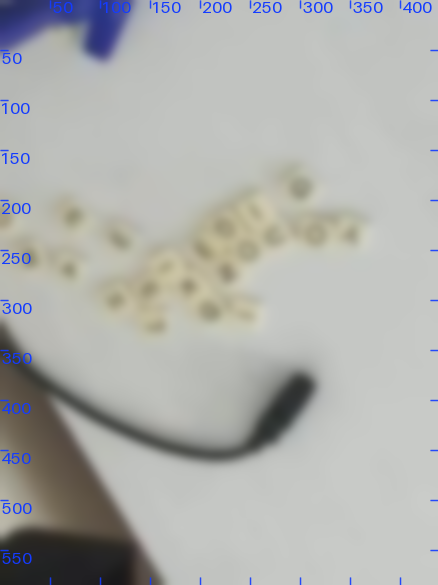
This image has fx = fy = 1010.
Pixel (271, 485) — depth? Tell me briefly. 26.6 in.
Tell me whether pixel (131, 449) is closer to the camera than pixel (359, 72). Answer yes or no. No
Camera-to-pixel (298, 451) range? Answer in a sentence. I'd estimate 26.0 in.
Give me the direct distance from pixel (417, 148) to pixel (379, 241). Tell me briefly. Close to 2.4 in.
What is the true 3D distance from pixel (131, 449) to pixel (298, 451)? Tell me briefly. Approximately 4.4 in.
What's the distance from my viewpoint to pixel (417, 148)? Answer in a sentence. The depth is 21.6 in.
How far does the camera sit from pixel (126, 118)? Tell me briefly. Estimated at 23.1 in.
